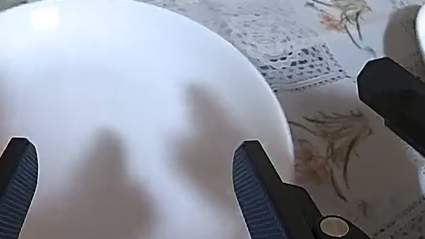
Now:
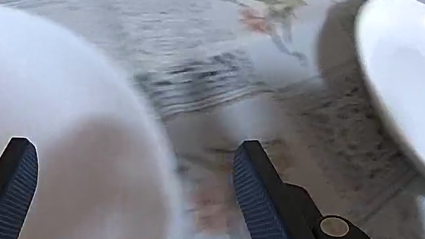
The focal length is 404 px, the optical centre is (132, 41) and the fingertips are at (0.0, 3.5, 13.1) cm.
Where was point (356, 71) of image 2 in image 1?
[419, 62]
